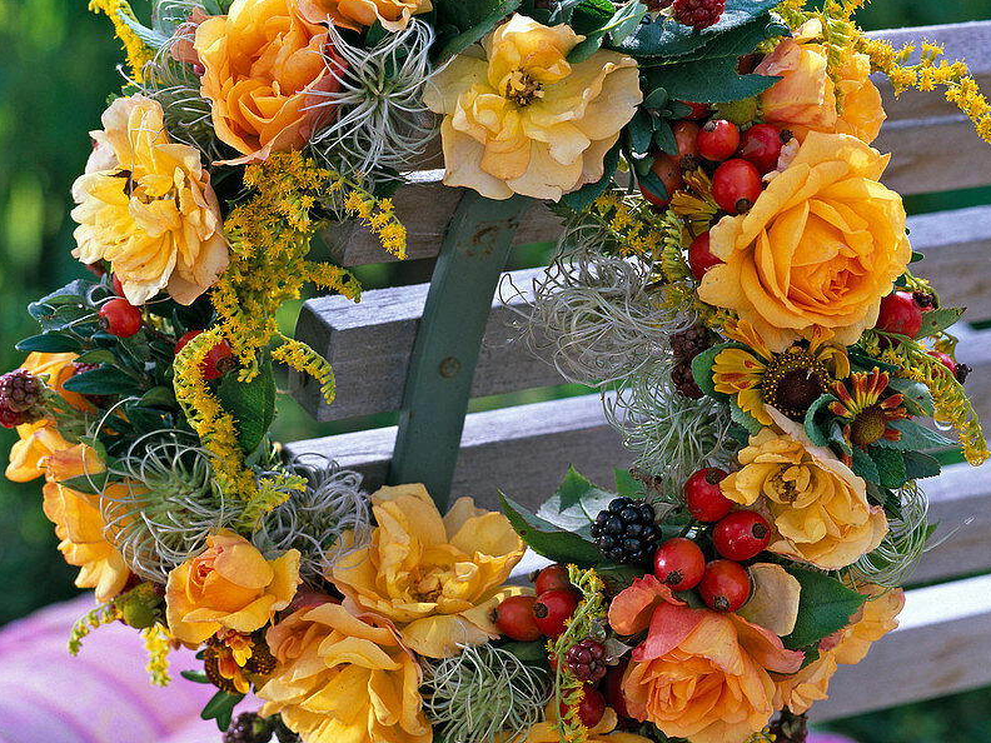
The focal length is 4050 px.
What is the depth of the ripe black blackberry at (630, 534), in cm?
142.4
